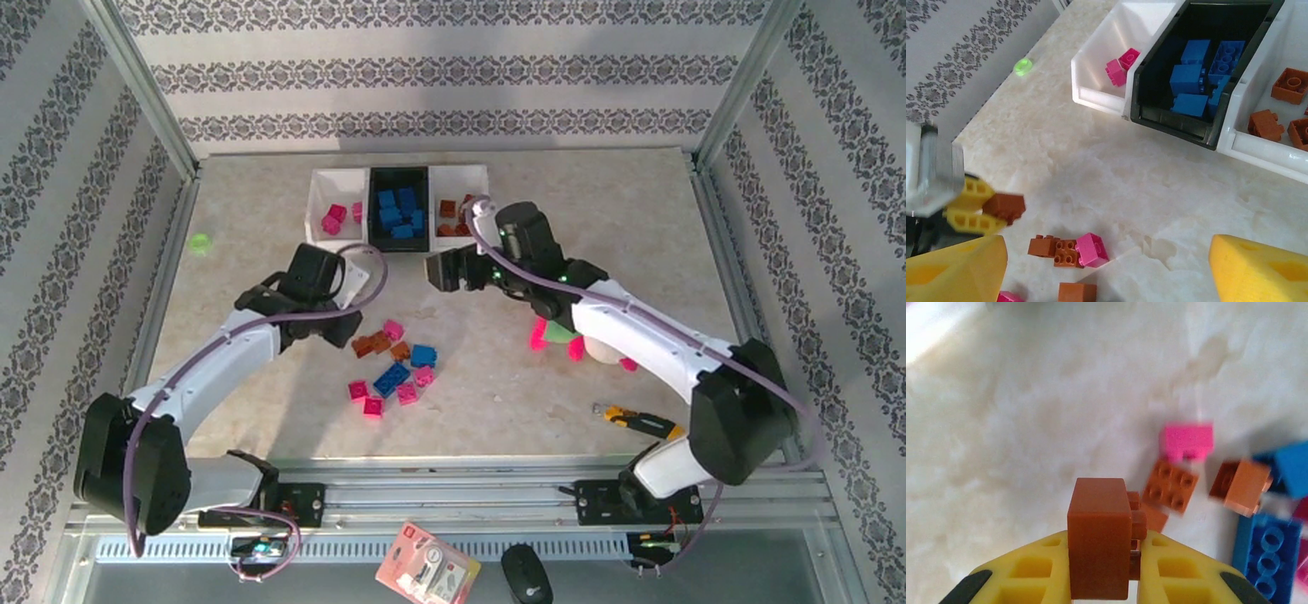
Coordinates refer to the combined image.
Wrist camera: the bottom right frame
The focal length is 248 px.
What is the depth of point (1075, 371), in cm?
20.6
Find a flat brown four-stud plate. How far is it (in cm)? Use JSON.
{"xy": [1171, 484], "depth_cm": 17.2}
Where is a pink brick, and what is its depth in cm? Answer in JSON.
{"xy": [1187, 440], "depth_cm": 16.3}
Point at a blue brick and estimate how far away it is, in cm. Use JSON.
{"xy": [1267, 547], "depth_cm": 16.4}
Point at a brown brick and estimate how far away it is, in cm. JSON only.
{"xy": [1099, 543], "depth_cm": 7.3}
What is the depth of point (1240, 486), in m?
0.158
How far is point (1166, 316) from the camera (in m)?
0.203
